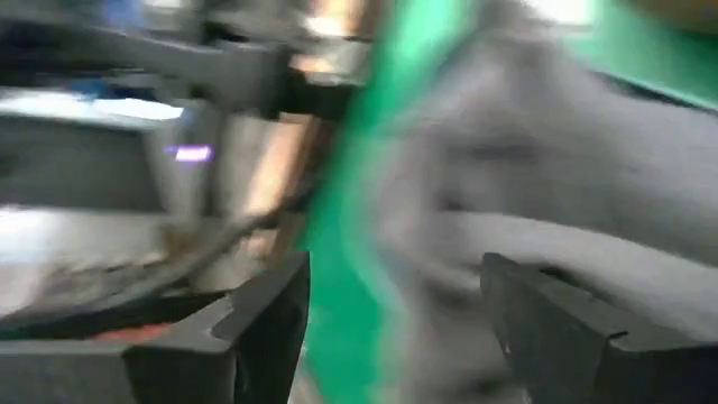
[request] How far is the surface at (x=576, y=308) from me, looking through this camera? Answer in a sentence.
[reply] The surface at (x=576, y=308) sits about 7.0 cm away.
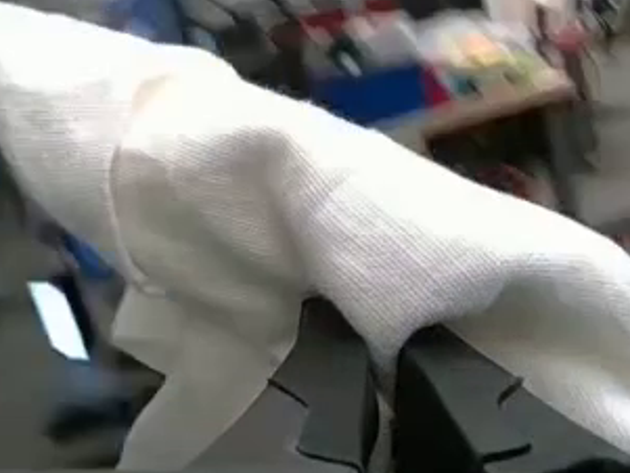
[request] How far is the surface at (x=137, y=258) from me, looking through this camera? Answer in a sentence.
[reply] The surface at (x=137, y=258) sits about 11.9 cm away.
